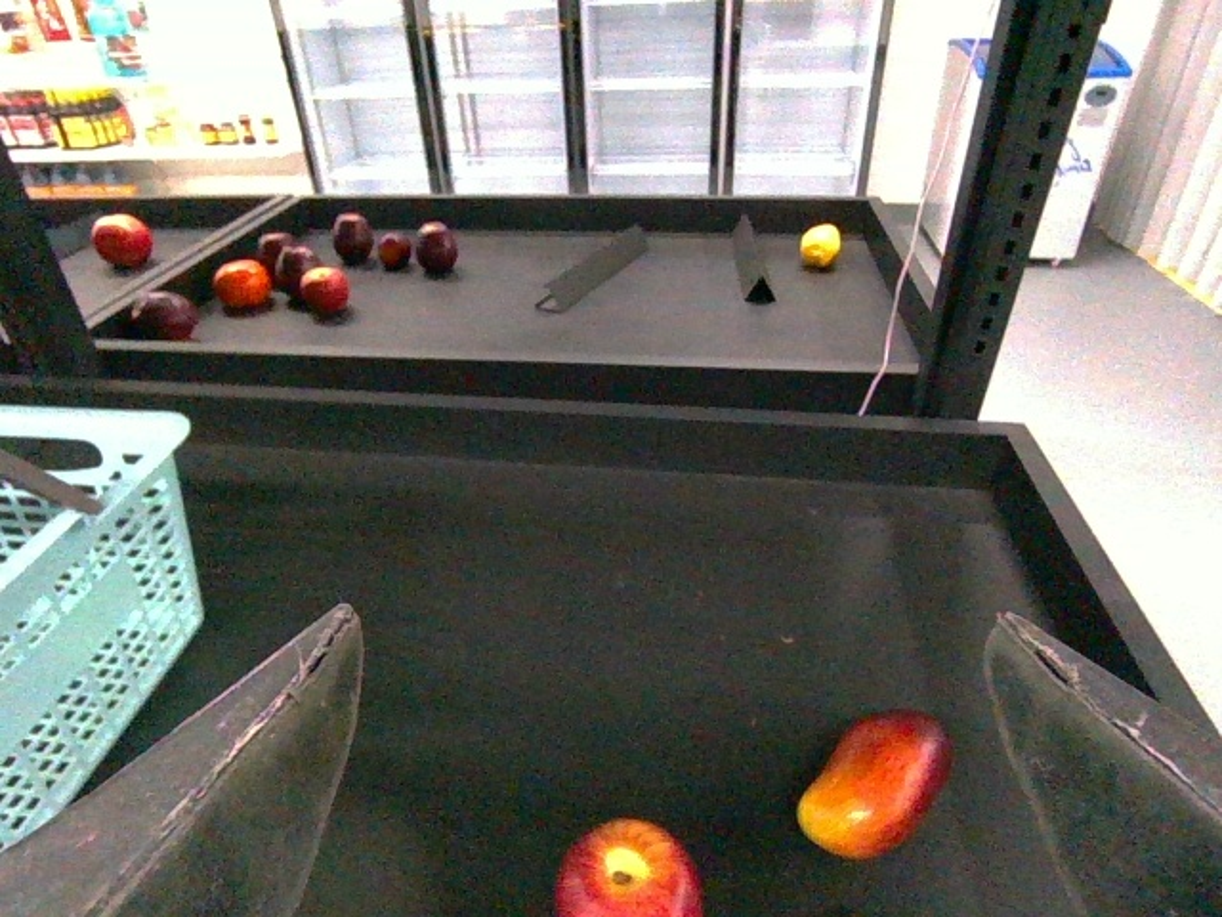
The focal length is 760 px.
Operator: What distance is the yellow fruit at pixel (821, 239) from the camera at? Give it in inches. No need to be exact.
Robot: Approx. 50 inches
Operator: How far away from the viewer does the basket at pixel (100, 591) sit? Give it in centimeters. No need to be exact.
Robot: Approx. 49 centimeters
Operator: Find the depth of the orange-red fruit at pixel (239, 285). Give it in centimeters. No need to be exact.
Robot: Approx. 123 centimeters
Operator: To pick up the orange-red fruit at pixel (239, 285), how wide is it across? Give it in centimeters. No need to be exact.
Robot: Approx. 9 centimeters
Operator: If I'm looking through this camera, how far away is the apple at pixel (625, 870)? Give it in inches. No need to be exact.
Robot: Approx. 16 inches
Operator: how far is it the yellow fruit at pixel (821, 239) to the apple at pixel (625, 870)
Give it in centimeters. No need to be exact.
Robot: Approx. 111 centimeters
